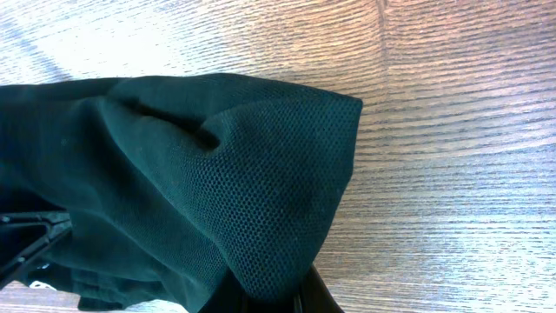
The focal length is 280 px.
### Which one is farther, camera-wise: the spot at (506, 119) or the spot at (236, 257)?
The spot at (506, 119)

### depth from camera for the spot at (72, 99)
Give it in cm.
16.0 cm

### Compare the spot at (51, 125) with the spot at (422, 116): which one is closer to the camera?
The spot at (422, 116)

### Calculate the distance from the spot at (532, 263) to the spot at (51, 125). Give it in cm.
25.2 cm

### distance from camera to the spot at (532, 263) (cm)?
12.6 cm

### depth from camera for the spot at (360, 64)
Give it in cm.
13.3 cm

